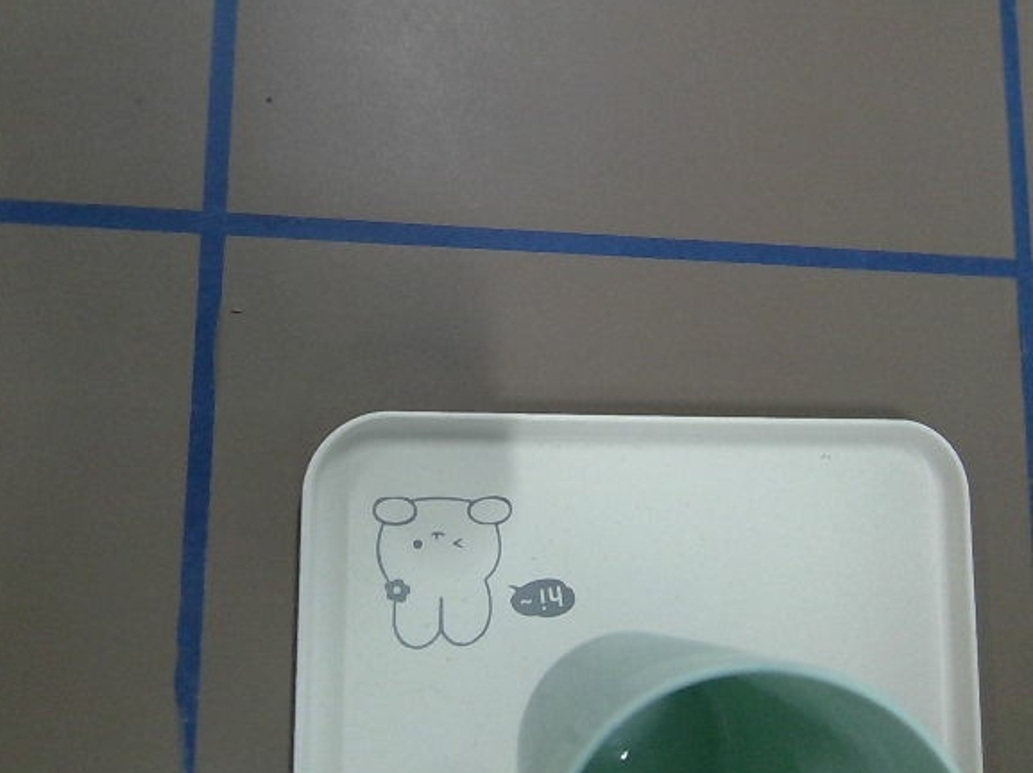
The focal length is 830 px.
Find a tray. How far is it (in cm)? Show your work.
Position in the image: (747, 505)
Edges: (299, 619), (973, 619)
Apparent span = 973 - 299 = 674 px
Actual span: about 29.8 cm
Distance = focal length * actual span / apparent span = 830 * 29.8 / 674 = 36.7 cm
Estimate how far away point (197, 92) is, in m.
0.34
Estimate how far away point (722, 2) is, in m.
0.39
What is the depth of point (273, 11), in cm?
35.4
